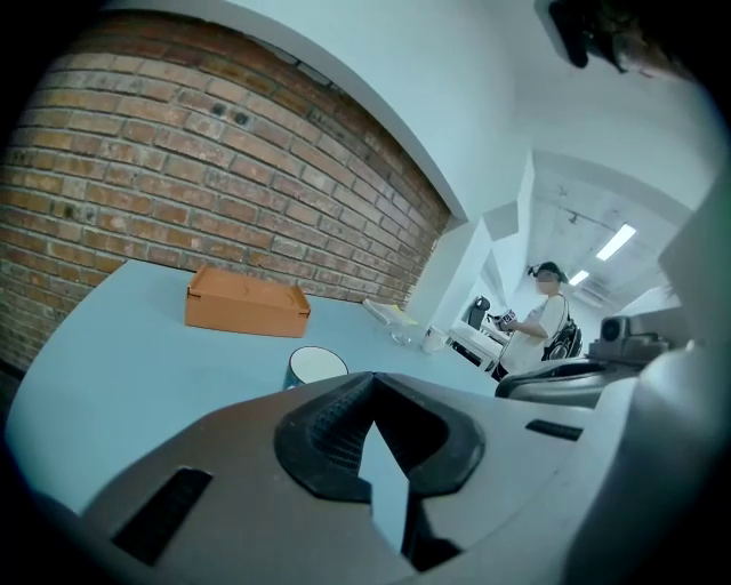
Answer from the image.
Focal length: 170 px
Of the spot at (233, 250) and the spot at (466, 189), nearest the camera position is the spot at (233, 250).
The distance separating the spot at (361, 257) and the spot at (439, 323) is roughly 26.5 inches.
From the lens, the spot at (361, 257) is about 27.6 inches away.
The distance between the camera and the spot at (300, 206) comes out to 18.8 inches.
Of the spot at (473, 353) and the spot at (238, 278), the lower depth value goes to the spot at (238, 278).
